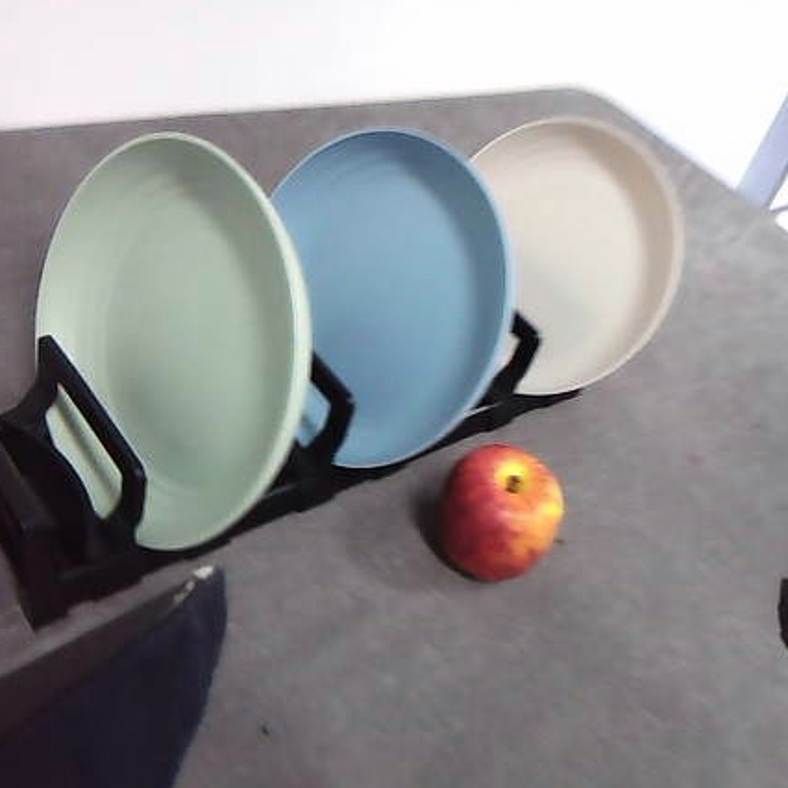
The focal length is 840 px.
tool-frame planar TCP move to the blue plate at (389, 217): 7.2 cm to the left, then 1.0 cm up
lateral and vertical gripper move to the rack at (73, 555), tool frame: 21.5 cm to the left, then 13.6 cm down
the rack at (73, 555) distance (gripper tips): 35.8 cm
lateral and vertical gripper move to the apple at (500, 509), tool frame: 0.4 cm to the left, then 13.5 cm down
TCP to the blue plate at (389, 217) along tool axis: 40.8 cm
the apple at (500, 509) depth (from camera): 46.3 cm
